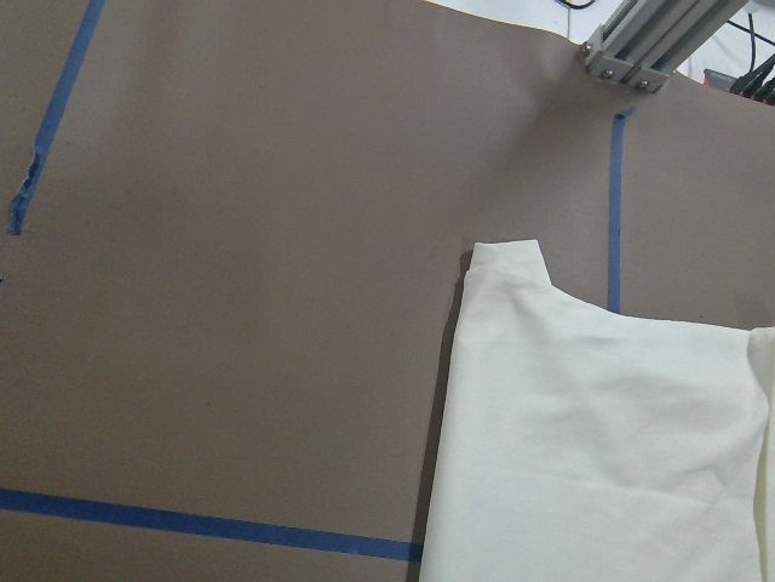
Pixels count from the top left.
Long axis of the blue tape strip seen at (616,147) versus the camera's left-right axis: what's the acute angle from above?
80 deg
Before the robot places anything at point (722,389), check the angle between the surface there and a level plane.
0 deg
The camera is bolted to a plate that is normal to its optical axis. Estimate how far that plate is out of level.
21 deg
